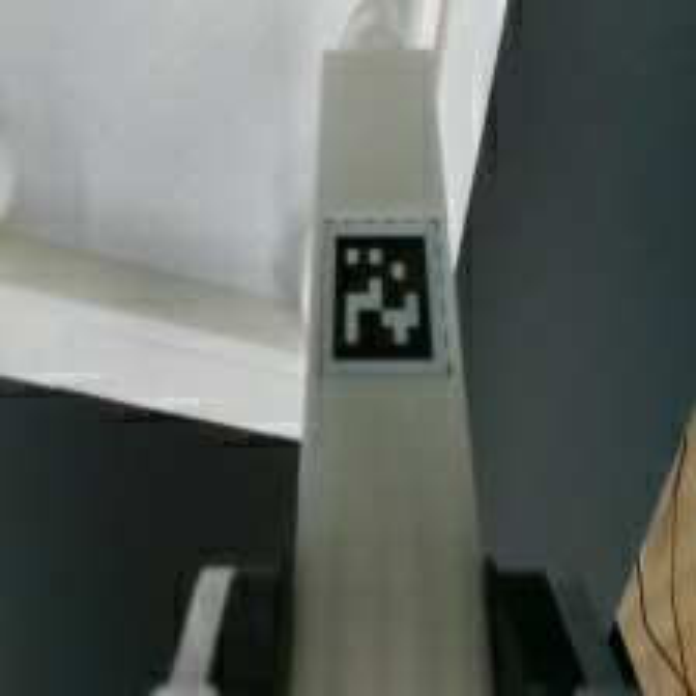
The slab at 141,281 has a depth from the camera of 23 cm.
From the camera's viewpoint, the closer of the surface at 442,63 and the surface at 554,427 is the surface at 442,63.
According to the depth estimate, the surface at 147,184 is 22 cm from the camera.
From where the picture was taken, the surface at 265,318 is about 23 cm away.
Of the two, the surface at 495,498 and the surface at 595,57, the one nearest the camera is the surface at 595,57.
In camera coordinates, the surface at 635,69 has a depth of 22 cm.
